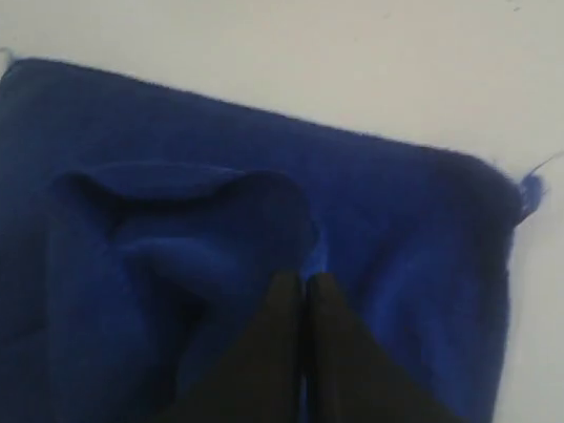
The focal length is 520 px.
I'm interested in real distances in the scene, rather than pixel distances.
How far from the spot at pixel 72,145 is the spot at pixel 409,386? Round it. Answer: Around 10in, point to point.
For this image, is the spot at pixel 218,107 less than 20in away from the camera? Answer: Yes
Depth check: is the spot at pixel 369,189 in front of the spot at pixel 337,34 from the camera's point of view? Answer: Yes
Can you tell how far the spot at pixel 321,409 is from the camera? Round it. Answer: Estimated at 3in.
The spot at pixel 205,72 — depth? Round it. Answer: Looks like 11in.
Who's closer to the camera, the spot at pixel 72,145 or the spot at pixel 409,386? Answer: The closer one is the spot at pixel 409,386.
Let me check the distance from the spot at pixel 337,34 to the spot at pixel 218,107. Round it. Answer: Around 3in.
